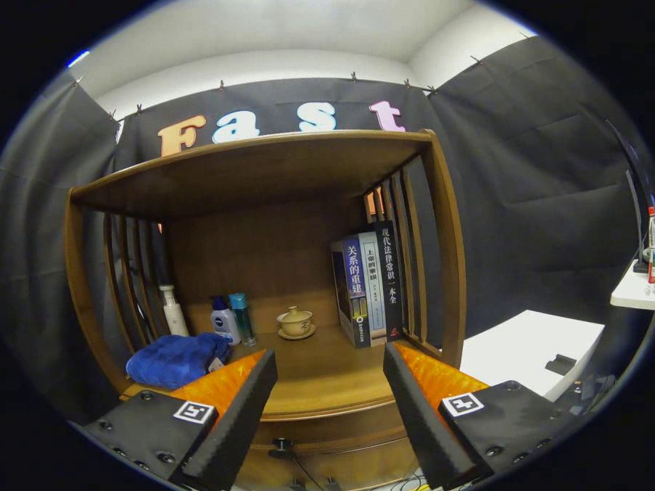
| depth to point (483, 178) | 0.997 m |
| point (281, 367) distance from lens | 0.392 m |
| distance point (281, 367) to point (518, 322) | 0.809 m |
